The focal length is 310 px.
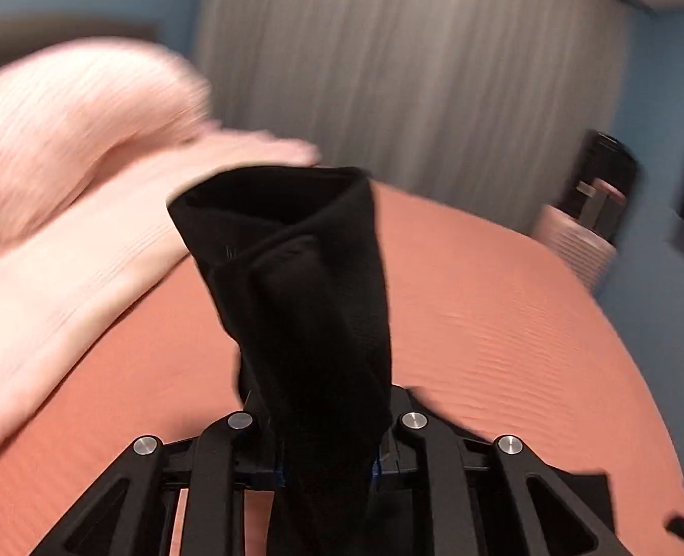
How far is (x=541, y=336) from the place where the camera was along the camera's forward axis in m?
0.596

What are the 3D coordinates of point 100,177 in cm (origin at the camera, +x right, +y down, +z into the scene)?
(-53.6, -22.8, 52.9)

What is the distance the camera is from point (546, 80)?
1.173m

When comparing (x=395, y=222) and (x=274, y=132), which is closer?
(x=395, y=222)

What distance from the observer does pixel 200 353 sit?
0.353 m

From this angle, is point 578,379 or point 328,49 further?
point 328,49

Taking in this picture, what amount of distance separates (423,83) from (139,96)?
4.395 ft

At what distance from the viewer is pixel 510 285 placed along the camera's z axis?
767 millimetres

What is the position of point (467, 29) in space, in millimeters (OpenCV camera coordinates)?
(658, -1269, 1150)

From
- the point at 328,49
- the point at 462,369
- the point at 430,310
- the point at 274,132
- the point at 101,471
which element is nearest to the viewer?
the point at 101,471

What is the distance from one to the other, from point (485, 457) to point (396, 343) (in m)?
0.403

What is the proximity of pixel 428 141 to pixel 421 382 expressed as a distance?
1425 mm

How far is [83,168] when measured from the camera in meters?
0.430

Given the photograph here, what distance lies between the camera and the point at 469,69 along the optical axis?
4.162 ft

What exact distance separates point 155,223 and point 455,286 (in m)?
0.622

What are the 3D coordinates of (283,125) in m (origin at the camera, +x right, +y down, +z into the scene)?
(-0.322, -0.860, 1.621)

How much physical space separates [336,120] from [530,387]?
1557mm

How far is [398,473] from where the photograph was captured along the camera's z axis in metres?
0.067

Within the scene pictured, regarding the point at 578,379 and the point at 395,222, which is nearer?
the point at 578,379

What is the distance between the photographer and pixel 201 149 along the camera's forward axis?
2.889ft

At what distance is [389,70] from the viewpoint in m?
1.365

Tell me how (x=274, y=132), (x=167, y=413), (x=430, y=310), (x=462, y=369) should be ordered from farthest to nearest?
(x=274, y=132) → (x=430, y=310) → (x=462, y=369) → (x=167, y=413)

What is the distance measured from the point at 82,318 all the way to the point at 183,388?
16.2 centimetres
